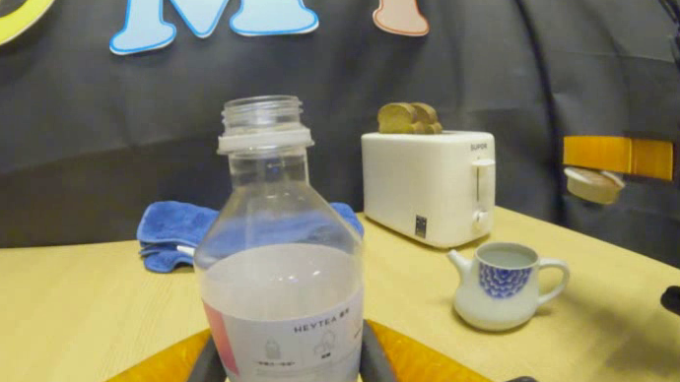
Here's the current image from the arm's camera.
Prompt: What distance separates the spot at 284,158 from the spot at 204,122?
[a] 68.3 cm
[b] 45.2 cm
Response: b

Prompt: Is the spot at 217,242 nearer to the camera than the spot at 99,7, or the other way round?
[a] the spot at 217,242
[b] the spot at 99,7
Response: a

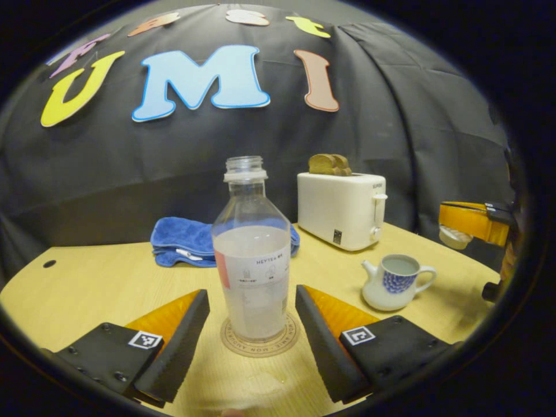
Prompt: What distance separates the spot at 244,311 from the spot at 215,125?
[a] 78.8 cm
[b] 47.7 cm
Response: b

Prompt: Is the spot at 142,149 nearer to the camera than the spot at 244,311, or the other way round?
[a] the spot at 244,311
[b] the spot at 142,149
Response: a

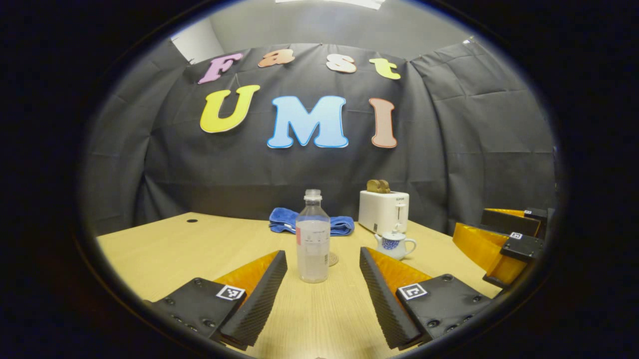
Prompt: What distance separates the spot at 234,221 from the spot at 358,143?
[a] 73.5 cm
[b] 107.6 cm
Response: a

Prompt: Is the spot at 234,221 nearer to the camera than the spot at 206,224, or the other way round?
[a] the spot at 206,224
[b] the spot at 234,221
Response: a

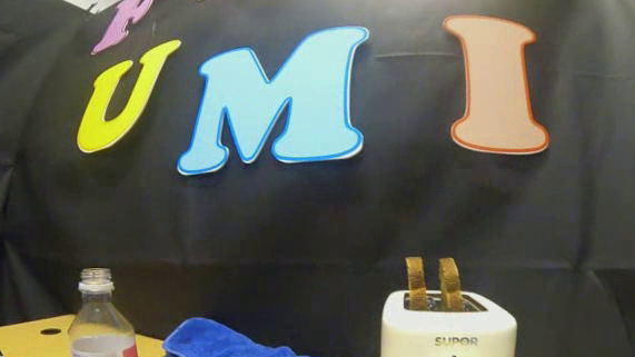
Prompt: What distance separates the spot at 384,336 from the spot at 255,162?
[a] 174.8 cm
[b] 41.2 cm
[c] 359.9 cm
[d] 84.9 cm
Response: b

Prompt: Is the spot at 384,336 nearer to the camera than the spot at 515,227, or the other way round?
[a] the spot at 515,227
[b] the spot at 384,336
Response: b

